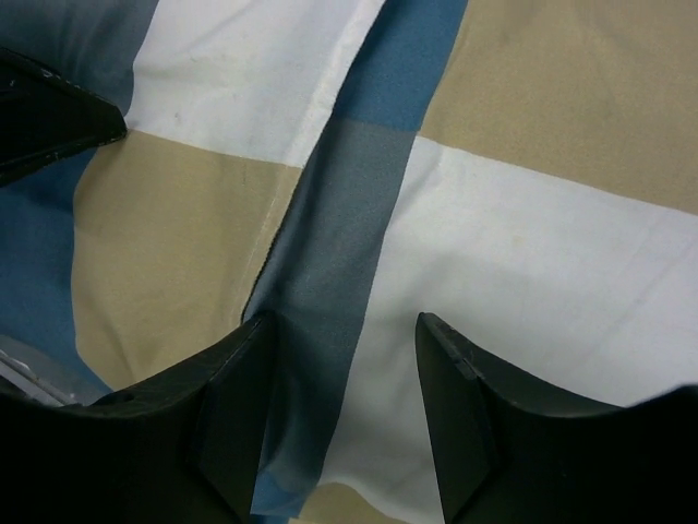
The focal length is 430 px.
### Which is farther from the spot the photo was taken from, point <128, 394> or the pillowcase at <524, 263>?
I think the pillowcase at <524, 263>.

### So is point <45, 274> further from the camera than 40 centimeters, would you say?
no

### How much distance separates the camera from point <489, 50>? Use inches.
Roughly 5.6 inches from the viewpoint.

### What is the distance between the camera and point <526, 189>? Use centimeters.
About 14.2 centimeters from the camera.

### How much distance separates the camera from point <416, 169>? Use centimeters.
It's about 14.5 centimeters away.

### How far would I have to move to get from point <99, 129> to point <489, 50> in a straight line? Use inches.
About 5.7 inches.

